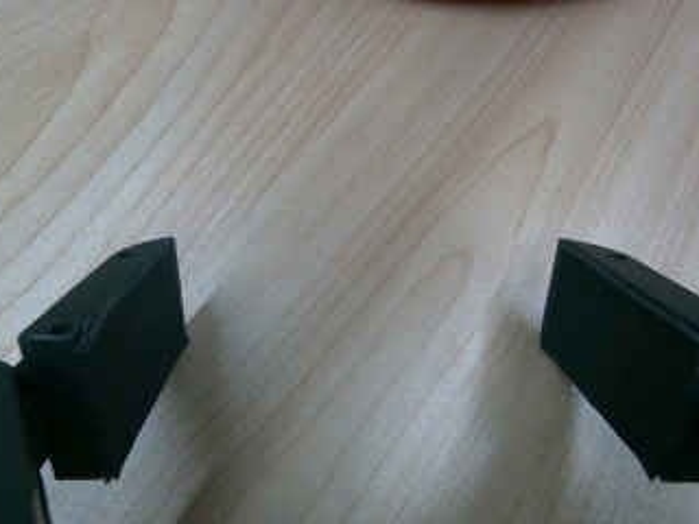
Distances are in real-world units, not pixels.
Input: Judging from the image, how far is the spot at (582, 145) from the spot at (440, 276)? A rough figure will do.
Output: approx. 2 inches
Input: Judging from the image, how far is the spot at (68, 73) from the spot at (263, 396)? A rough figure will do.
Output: approx. 5 inches
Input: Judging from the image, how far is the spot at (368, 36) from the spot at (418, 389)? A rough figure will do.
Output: approx. 4 inches
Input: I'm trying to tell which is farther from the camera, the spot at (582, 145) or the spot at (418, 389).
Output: the spot at (582, 145)
